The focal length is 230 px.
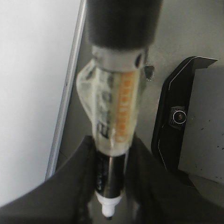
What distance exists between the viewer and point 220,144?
24.49 inches

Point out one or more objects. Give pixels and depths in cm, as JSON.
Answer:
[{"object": "dark-edged grey panel", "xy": [215, 121], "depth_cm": 65.8}]

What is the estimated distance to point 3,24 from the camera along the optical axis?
0.955ft

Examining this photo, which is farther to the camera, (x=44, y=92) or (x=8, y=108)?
(x=44, y=92)

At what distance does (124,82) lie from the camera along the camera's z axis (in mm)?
74

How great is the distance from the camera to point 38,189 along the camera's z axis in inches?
2.80

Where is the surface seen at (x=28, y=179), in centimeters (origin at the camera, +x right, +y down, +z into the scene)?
(-13.1, 10.6, 36.6)

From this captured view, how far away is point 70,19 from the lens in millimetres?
382

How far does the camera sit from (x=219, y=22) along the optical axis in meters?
1.020

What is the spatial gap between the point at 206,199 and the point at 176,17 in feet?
3.604

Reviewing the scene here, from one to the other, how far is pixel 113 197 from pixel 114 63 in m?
0.072

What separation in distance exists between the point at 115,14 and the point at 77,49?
35.8 cm

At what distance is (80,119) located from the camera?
1.056m

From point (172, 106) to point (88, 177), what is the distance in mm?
850

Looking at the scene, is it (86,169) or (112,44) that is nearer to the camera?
(112,44)

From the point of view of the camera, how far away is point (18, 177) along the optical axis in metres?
0.351

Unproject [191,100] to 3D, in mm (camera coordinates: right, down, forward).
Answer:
(285, -41, 825)

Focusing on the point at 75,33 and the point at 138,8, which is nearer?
the point at 138,8
